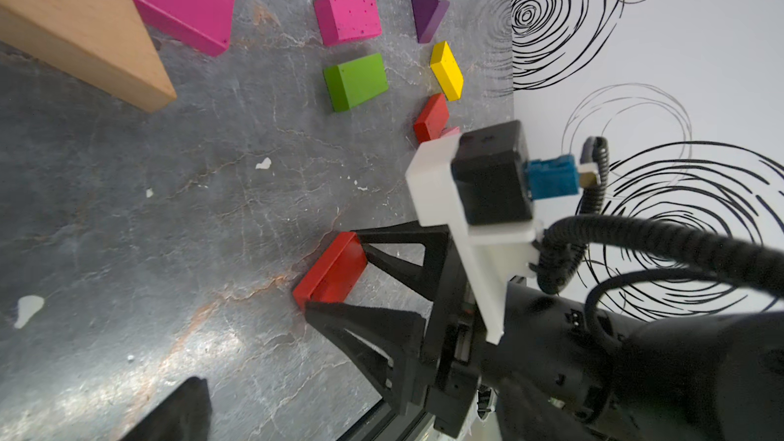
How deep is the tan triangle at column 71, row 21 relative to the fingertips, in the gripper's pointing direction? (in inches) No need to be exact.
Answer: Approximately 2 inches.
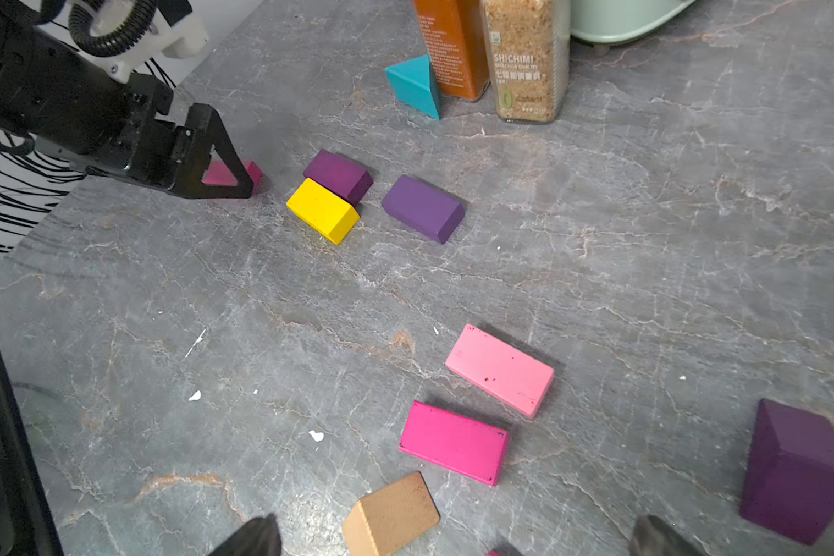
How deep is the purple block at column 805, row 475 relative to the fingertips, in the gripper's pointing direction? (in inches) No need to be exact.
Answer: Approximately 2 inches.
